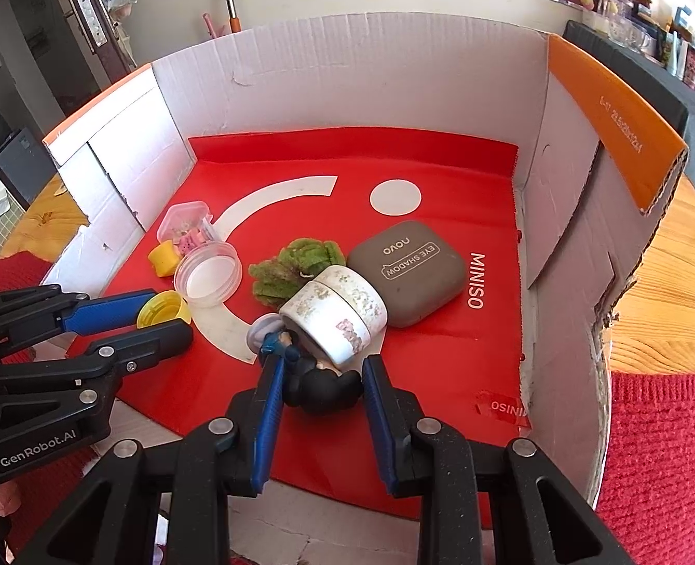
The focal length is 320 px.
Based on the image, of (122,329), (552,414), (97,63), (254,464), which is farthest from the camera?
(97,63)

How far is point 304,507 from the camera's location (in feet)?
0.323

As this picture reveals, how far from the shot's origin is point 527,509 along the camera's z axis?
4.8cm

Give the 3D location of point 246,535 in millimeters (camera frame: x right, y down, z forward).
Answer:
(-37, 99, 91)

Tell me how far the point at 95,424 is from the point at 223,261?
12.1 centimetres

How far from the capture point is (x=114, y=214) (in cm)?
18.6

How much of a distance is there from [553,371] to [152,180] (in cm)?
28.5

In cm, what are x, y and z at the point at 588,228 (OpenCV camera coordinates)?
(9.3, -2.0, 9.6)

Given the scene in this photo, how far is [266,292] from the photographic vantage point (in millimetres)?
145

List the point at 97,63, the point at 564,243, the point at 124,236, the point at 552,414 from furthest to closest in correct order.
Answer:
the point at 97,63 → the point at 124,236 → the point at 564,243 → the point at 552,414

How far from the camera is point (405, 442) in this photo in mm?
74

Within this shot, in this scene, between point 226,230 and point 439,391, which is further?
point 226,230

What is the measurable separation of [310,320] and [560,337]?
0.101 m

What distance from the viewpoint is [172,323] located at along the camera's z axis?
0.134 metres

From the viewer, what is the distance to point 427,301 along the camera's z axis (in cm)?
13.6

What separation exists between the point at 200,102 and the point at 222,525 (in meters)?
0.262

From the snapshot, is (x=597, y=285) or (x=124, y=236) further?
(x=124, y=236)

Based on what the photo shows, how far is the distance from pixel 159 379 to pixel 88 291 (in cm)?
10.1

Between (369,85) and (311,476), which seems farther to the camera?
(369,85)

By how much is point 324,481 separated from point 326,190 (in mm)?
172

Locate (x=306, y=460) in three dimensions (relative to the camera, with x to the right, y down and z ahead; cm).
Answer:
(-1.5, 7.0, 11.2)

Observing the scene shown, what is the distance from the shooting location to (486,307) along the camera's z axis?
0.145 metres

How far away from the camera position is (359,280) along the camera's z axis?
0.123 metres
